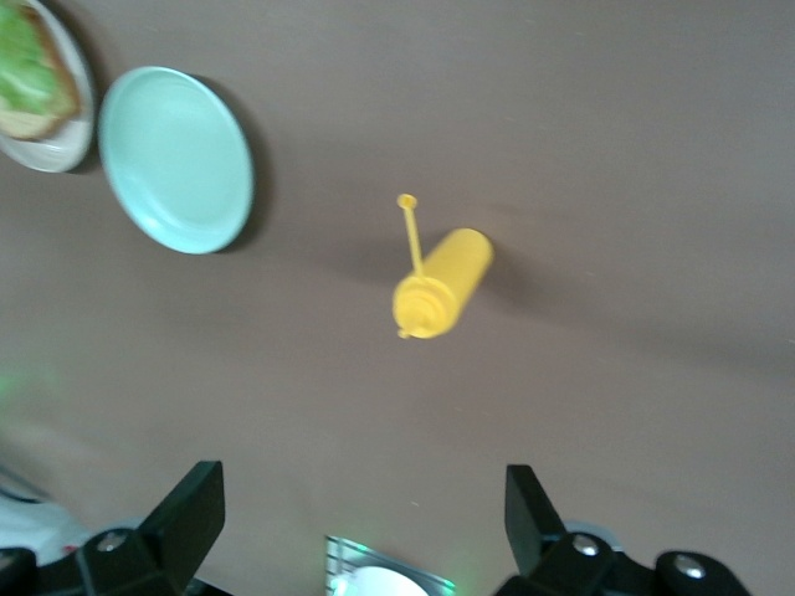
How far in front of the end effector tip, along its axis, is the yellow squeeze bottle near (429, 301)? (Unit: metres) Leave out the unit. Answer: 0.176
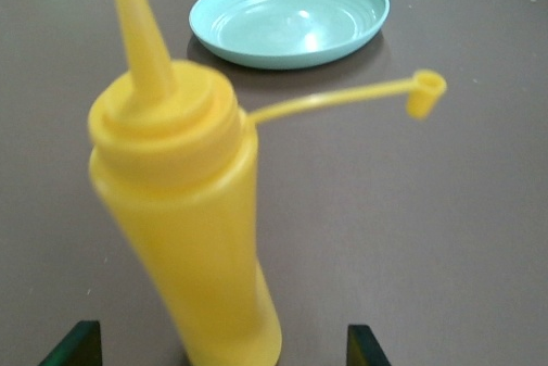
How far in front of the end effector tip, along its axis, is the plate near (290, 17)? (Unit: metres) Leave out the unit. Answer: 0.303
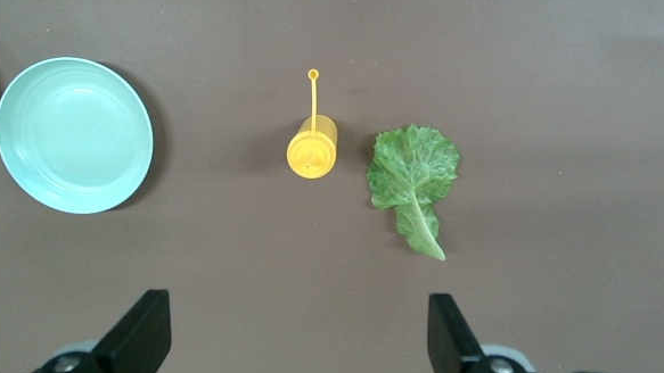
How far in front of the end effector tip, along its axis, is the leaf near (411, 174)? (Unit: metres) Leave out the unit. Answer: 0.385
